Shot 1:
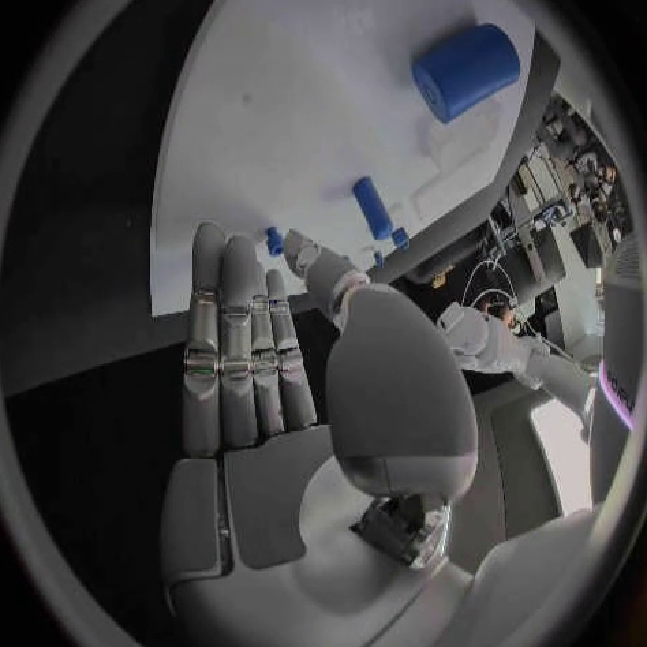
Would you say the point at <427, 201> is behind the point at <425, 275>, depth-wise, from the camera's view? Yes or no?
No.
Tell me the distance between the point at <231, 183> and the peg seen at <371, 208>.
9.1 cm.
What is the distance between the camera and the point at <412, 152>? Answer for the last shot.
12.1 cm.
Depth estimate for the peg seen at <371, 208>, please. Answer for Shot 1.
11.7 cm.
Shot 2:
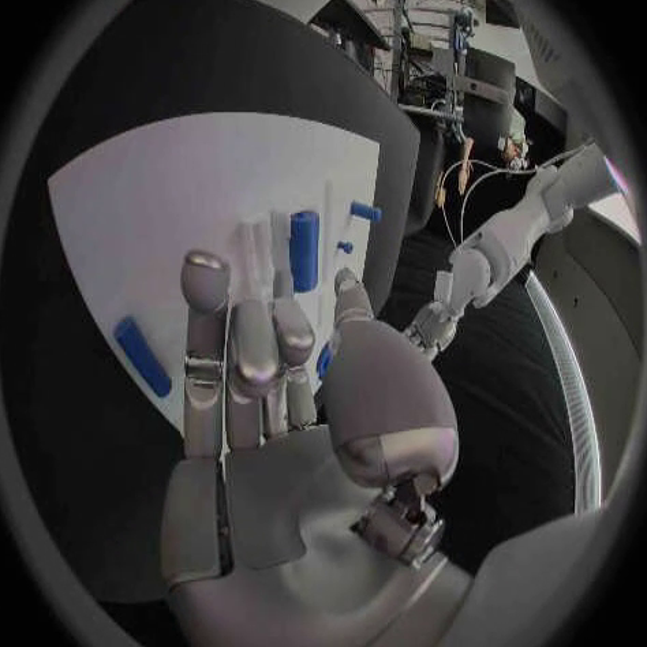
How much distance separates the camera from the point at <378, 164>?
28.6 cm.
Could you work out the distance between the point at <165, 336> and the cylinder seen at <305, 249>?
12.4 cm.
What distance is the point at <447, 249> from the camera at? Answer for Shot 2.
218.6 cm.
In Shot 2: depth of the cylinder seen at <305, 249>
15.4 cm.
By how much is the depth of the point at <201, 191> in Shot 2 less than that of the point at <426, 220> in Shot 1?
18.7 cm.
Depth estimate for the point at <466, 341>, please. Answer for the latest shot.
113.7 cm.
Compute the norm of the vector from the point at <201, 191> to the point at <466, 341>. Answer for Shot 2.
155.9 cm.
